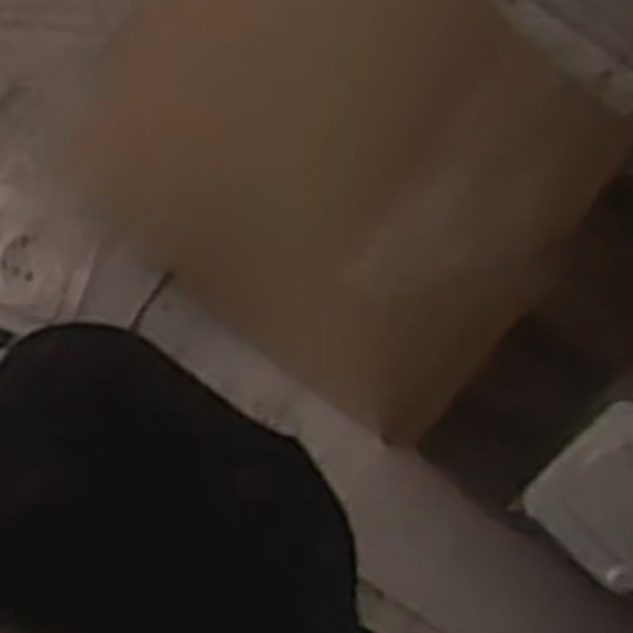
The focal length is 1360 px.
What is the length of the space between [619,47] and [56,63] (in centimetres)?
35.6

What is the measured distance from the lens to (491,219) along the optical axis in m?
0.830

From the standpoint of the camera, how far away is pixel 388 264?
837 mm

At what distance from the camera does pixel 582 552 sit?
0.741 m

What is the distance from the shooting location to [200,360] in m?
0.836

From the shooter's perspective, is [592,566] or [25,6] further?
[25,6]

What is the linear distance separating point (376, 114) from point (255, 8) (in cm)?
10.5

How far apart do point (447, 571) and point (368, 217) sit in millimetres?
220

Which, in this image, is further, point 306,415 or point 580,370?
point 306,415

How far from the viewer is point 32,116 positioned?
32.37 inches

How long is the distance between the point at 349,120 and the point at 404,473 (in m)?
0.223

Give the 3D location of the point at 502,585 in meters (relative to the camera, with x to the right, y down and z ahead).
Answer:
(0.105, 0.153, 0.774)

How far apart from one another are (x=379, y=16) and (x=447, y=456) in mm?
271

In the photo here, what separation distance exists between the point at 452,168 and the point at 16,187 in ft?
0.867

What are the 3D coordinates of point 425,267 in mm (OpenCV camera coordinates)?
(64, -29, 822)

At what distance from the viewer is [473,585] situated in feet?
2.585

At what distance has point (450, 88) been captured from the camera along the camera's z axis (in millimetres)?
836

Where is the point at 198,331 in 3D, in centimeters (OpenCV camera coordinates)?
(-7.3, 0.9, 83.5)

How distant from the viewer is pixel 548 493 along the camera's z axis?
29.47 inches

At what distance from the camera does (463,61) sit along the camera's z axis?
2.747ft

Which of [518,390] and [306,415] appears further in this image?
[306,415]
